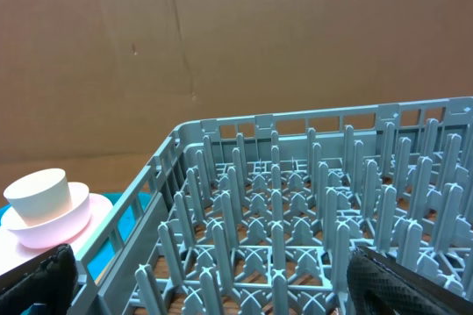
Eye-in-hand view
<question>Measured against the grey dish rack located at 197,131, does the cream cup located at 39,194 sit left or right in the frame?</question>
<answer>left</answer>
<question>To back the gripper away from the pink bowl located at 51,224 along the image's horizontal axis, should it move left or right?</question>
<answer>right</answer>
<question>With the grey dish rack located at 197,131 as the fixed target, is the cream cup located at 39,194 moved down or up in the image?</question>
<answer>up</answer>
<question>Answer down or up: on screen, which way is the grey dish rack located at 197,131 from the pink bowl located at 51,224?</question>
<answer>up</answer>
